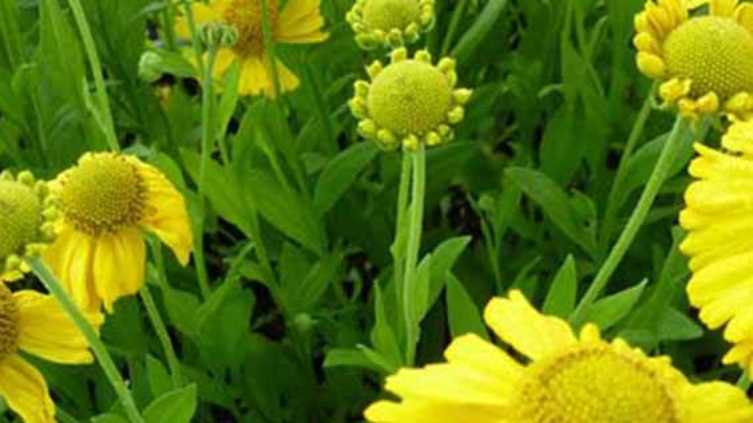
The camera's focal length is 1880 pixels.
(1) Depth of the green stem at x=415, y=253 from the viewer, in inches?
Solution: That's 12.4 inches.
